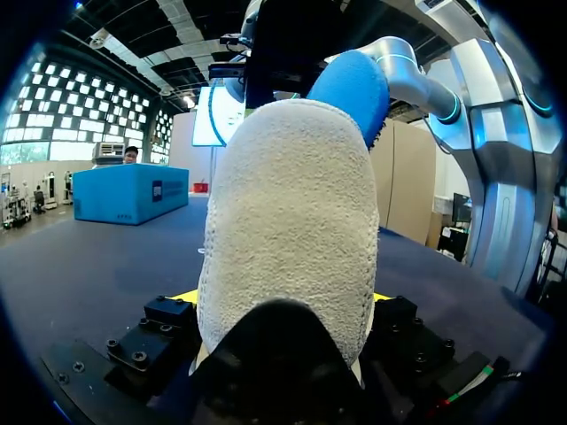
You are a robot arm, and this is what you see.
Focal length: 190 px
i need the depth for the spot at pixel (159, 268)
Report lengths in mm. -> 184 mm.
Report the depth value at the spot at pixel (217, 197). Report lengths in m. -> 0.062 m.
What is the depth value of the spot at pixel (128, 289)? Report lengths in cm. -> 12.8 cm.
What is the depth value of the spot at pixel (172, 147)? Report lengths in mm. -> 2090 mm.
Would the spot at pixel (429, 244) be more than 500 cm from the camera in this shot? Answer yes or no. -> No.
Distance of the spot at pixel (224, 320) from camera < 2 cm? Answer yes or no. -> No.
